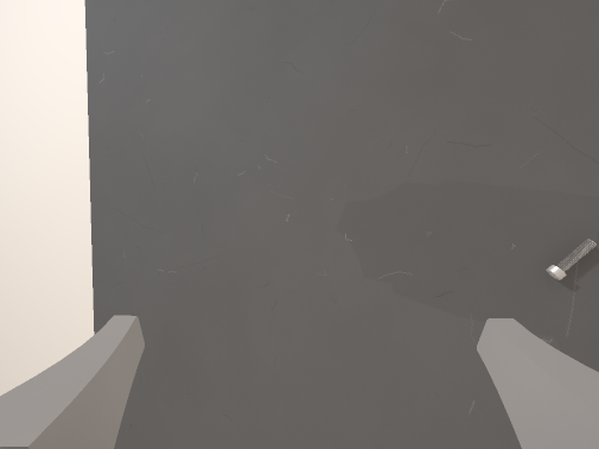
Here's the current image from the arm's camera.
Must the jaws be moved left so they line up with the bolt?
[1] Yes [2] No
2
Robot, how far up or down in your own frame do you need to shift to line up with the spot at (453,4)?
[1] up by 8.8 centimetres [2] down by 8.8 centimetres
1
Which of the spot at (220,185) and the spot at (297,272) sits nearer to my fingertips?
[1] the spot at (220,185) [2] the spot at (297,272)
2
